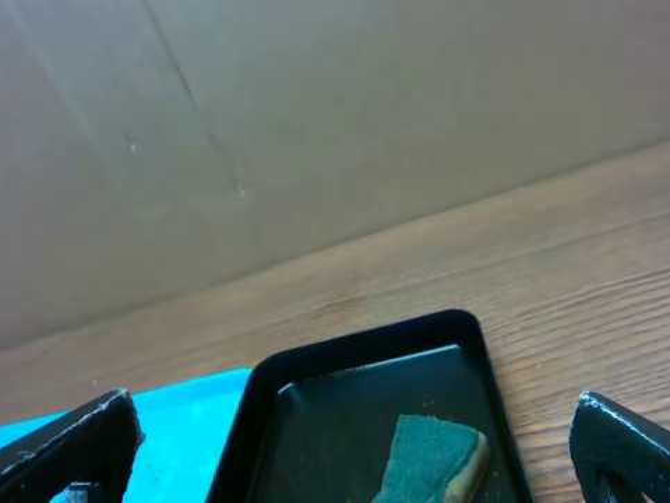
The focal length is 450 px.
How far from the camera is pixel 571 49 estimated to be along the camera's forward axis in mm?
505

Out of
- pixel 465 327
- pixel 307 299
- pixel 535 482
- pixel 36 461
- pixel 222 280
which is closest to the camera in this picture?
pixel 36 461

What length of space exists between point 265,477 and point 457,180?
0.422m

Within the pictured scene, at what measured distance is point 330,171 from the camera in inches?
23.16

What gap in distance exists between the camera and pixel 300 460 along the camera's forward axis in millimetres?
321

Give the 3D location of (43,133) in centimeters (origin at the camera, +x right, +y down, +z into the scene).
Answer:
(-36.4, -14.8, 57.6)

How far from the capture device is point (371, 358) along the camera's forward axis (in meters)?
0.369

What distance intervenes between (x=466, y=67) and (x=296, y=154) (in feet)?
0.754

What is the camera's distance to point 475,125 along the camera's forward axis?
55.2 centimetres

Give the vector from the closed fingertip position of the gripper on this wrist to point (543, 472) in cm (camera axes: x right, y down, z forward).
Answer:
(11.7, 9.3, 15.9)

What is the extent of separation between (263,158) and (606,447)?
1.788ft

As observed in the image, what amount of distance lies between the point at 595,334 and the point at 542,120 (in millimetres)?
318

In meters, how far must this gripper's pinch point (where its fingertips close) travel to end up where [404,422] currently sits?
0.205

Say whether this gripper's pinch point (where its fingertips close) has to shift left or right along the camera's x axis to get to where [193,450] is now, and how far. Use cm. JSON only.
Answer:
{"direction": "left", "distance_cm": 11.9}

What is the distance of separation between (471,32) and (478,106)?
0.084 m

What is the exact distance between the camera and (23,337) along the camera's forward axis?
74.8cm

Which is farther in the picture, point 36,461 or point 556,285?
point 556,285

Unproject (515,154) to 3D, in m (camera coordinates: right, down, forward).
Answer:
(0.231, -0.124, 0.568)

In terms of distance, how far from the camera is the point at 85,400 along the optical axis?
0.518 m

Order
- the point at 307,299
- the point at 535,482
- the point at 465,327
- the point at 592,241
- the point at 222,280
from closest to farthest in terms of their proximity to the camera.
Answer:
the point at 535,482
the point at 465,327
the point at 592,241
the point at 307,299
the point at 222,280

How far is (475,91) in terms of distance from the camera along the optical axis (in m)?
0.533

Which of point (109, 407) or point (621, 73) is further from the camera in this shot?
point (621, 73)

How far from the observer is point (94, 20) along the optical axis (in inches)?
20.16

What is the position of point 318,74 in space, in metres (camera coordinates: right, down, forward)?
(-0.018, -0.207, 0.531)

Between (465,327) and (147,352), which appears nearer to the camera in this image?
(465,327)

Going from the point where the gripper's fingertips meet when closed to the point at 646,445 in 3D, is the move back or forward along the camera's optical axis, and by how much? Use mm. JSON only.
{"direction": "back", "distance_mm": 26}

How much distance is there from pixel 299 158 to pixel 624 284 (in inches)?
15.24
